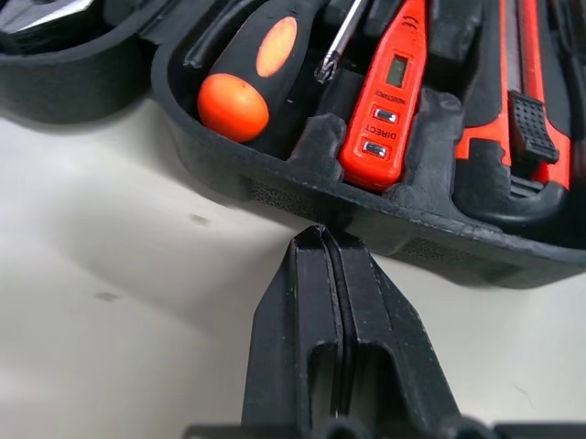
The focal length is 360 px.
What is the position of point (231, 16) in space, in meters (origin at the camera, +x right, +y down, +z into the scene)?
(-0.019, -0.062, 0.109)

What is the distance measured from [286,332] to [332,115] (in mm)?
67

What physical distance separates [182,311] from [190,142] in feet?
0.142

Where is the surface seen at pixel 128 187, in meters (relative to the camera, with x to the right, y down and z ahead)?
(-0.048, -0.010, 0.106)

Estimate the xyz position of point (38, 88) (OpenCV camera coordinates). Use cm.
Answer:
(-6.7, -3.5, 9.5)

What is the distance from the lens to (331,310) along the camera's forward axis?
0.205 ft

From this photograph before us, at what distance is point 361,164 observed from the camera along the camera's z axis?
9.6 cm

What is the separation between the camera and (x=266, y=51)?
0.334 feet

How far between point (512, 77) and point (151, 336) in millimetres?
139

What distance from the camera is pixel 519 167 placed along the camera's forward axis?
4.20 inches

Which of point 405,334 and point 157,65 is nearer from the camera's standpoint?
point 405,334

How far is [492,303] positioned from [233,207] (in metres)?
0.084

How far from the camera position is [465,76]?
0.122m

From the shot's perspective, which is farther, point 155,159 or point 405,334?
point 155,159

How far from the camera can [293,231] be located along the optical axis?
10.7 centimetres

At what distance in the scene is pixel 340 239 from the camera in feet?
0.259

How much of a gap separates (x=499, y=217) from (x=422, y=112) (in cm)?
3.7

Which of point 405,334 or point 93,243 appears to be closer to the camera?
point 405,334

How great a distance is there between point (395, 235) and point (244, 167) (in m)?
0.041

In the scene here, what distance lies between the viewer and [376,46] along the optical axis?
121mm

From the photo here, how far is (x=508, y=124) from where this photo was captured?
112 millimetres
